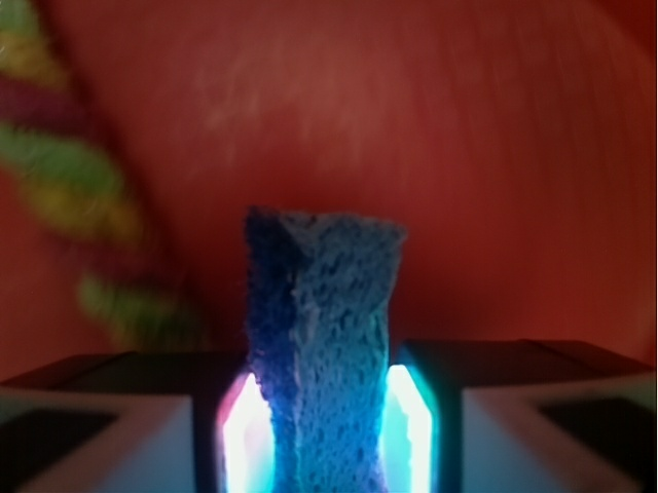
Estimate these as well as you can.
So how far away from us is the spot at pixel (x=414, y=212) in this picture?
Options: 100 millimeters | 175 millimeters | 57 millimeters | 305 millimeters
100 millimeters
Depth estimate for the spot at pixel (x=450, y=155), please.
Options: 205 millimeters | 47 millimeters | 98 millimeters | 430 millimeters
98 millimeters
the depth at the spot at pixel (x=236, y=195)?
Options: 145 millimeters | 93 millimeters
93 millimeters
